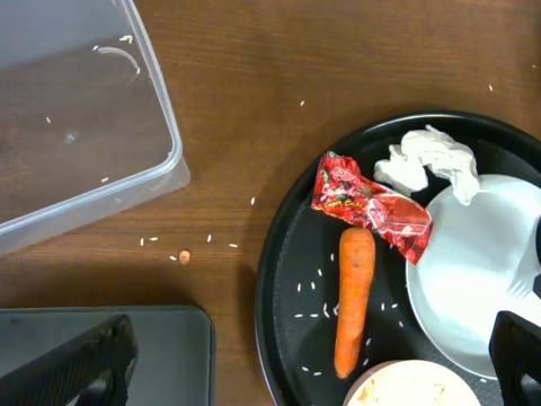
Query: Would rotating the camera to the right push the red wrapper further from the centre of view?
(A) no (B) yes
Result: A
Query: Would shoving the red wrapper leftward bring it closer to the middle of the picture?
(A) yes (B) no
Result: A
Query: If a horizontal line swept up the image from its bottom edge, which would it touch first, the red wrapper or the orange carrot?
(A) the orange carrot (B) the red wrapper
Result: A
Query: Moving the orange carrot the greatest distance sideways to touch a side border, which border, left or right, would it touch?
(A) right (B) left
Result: B
